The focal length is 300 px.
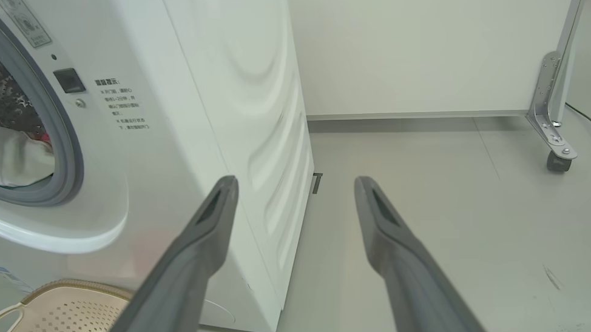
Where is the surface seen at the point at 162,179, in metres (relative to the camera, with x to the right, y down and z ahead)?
(-0.135, 0.013, 0.290)

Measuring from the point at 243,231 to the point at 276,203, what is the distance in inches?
5.71

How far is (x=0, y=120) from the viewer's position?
0.458 metres

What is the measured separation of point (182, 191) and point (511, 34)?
0.868 metres

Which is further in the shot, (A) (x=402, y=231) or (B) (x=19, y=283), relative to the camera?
(B) (x=19, y=283)

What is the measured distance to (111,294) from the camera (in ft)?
1.547

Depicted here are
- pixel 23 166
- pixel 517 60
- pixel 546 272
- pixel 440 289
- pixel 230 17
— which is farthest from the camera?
pixel 517 60

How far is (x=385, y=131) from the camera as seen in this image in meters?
1.023

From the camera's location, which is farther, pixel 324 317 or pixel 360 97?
pixel 360 97

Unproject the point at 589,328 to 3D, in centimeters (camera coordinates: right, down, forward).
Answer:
(47.8, 26.4, 46.7)

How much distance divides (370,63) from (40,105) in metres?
0.776

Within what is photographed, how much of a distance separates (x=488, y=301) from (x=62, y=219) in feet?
2.371

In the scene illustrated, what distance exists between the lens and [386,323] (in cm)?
52.3

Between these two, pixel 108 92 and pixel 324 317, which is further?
pixel 324 317

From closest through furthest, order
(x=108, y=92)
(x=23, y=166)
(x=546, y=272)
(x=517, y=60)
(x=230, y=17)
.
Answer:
(x=108, y=92) < (x=230, y=17) < (x=23, y=166) < (x=546, y=272) < (x=517, y=60)

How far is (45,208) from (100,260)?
109 millimetres

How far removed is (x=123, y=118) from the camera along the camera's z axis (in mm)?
250

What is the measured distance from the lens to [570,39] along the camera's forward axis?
743 mm

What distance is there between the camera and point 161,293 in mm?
62

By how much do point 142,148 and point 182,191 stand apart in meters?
0.057

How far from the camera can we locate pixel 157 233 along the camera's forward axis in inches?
13.89

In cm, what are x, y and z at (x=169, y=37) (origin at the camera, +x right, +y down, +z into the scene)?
(-10.8, -10.8, 24.9)

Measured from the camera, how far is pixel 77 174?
0.344 m
